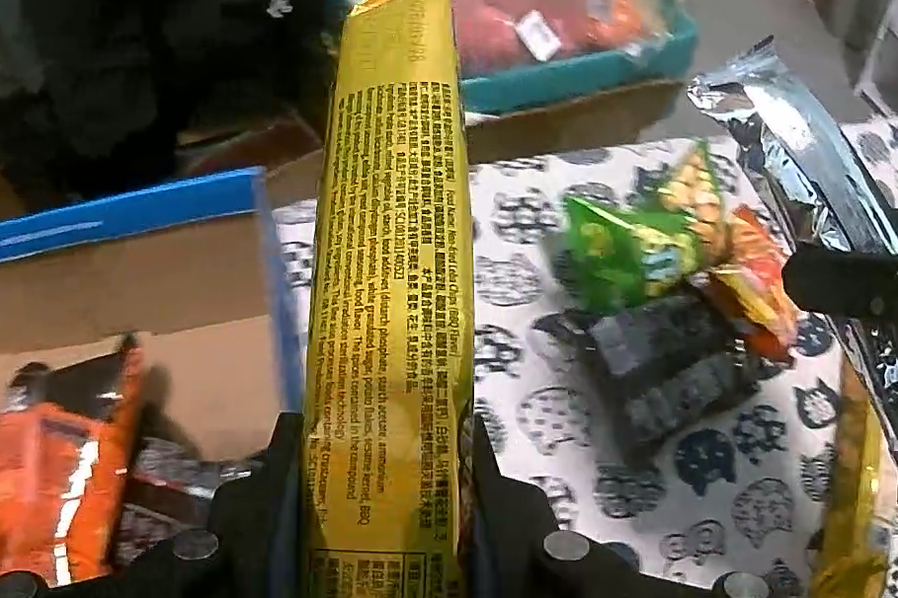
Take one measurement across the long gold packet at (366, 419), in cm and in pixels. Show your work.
Real size ≈ 2.8 cm
Endpoints: (303, 418), (466, 421)
Apparent size = √((466 − 303)² + (421 − 418)²) = 163 px
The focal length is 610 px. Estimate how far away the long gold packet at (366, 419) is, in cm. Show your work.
Depth = focal length × real size ÷ apparent size = 610 × 2.8 ÷ 163 = 10.5 cm
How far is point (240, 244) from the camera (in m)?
0.293
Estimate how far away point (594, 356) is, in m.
0.297
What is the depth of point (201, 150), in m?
0.798
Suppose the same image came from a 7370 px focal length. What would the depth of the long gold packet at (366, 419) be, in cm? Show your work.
Depth = focal length × real size ÷ apparent size = 7370 × 2.8 ÷ 163 = 126.6 cm
